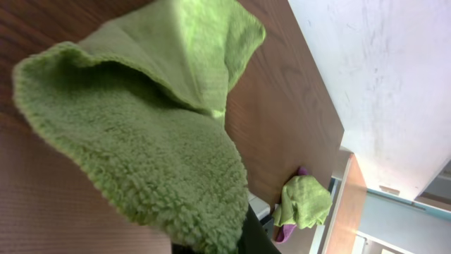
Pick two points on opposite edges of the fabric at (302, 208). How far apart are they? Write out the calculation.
Real span ≈ 13.4 cm
Edge pixels: (296, 225), (314, 178)
Apparent span = √((314 - 296)² + (225 - 178)²) = 50 px
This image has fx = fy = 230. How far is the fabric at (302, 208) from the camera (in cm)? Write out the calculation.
Distance = focal length × real span / apparent span = 230 × 13.4 / 50 = 61.6 cm
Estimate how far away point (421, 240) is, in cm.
225.5
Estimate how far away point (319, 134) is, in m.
0.749
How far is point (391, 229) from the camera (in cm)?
237.6
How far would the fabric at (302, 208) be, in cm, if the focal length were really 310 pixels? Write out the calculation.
Distance = focal length × real span / apparent span = 310 × 13.4 / 50 = 83.1 cm
